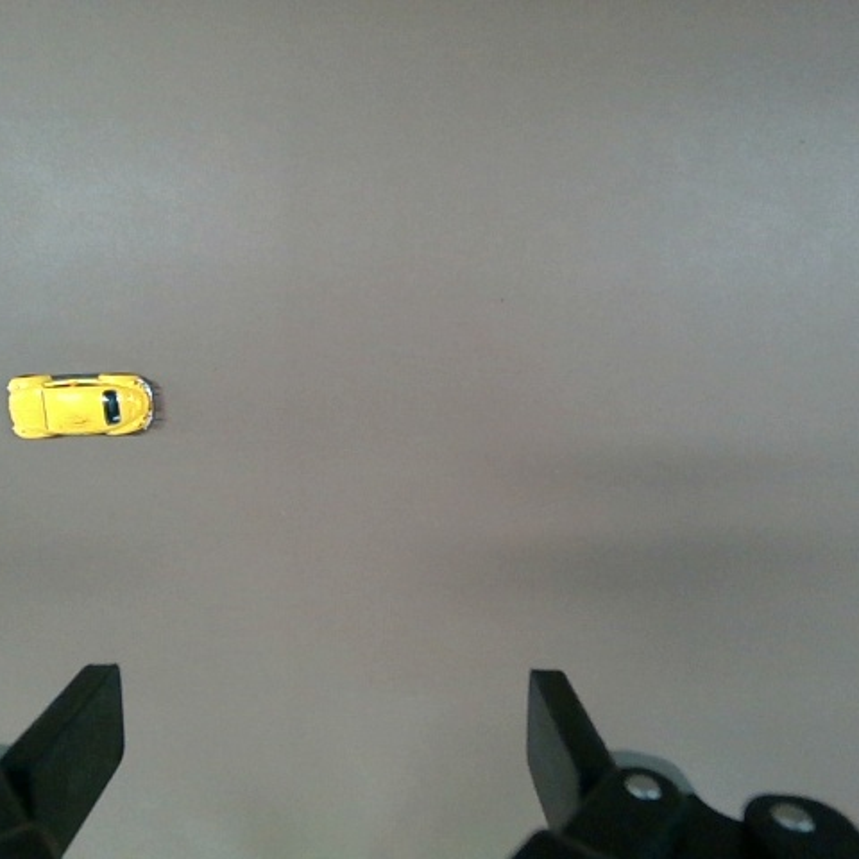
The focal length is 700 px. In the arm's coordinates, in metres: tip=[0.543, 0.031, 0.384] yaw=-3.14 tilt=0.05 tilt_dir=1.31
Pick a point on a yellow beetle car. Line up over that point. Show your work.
Yellow beetle car: pixel (104, 403)
Going straight down, the gripper lands at: (363, 430)
Gap right in the picture: about -0.189 m
Gap up in the picture: about 0.027 m
Picture right, in the arm's axes = (cos(yaw), sin(yaw)) = (cos(-3.14), sin(-3.14)) = (-1.000, -0.002)
Picture up, in the arm's axes = (-sin(yaw), cos(yaw)) = (0.002, -1.000)
Move = gap right * picture right + gap up * picture up = -0.189 * (-1.000, -0.002) + 0.027 * (0.002, -1.000) = (0.189, -0.027) m
Target = tip + move = (0.543, 0.031) + (0.189, -0.027) = (0.732, 0.004) m
Distance to move = sqrt(0.189^2 + (-0.027)^2) = 0.191 m
Lined up before the move (within 0.02 m)? 0.191 >= 0.02, so no
